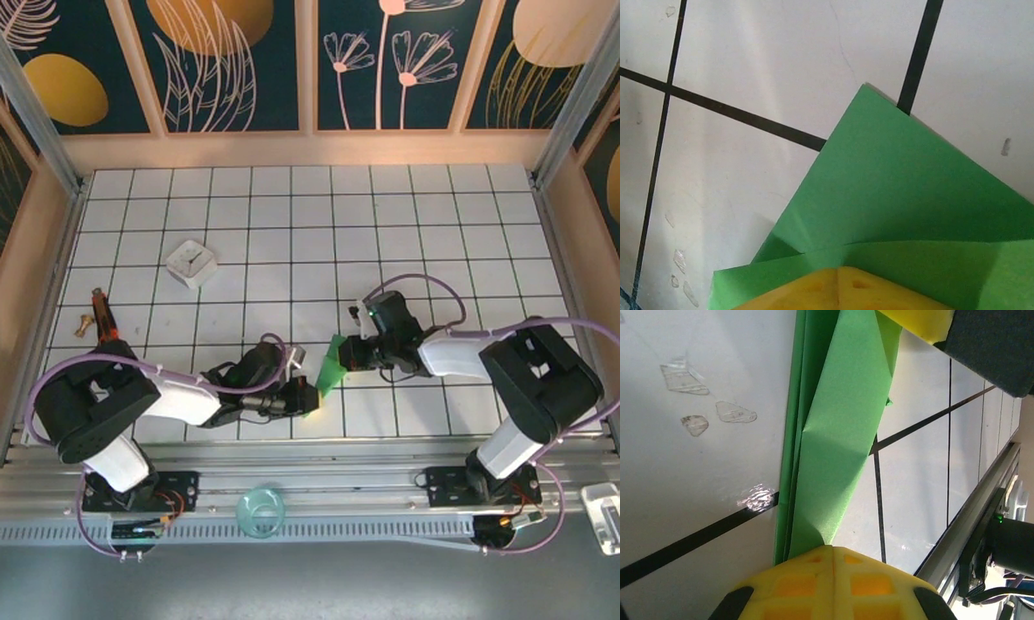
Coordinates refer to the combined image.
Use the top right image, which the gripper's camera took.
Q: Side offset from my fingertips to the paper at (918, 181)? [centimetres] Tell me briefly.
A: 1.9 cm to the right, approximately.
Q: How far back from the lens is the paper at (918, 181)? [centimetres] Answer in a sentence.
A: It's about 8.2 cm away.
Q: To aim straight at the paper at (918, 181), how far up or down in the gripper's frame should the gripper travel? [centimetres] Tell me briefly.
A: Looks like 3.1 cm up.
